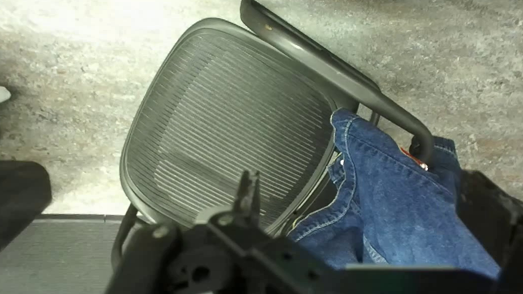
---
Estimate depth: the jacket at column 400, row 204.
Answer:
Around 470 mm
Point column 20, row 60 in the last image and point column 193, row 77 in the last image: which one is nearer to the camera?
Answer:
Point column 193, row 77 in the last image
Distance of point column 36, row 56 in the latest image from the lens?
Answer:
Around 1298 mm
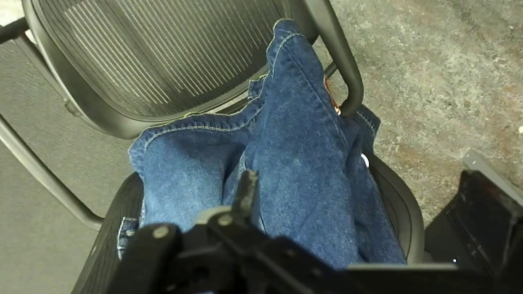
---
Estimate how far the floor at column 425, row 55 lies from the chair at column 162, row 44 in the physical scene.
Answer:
Around 796 mm
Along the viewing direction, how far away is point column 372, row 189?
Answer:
Around 393 mm
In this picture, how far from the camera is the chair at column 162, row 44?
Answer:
Around 828 mm
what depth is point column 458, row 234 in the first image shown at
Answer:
Around 404 mm
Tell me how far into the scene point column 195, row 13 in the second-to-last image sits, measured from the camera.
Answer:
Around 1203 mm
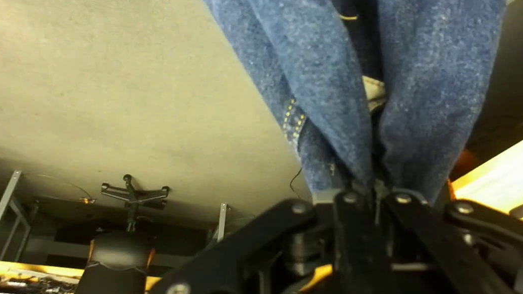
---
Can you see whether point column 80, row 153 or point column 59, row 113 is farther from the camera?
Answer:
Point column 80, row 153
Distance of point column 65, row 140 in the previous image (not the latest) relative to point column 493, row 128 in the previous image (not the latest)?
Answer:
Around 1559 mm
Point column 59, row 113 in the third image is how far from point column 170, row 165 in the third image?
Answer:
Around 912 mm
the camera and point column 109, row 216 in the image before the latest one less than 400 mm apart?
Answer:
Nope
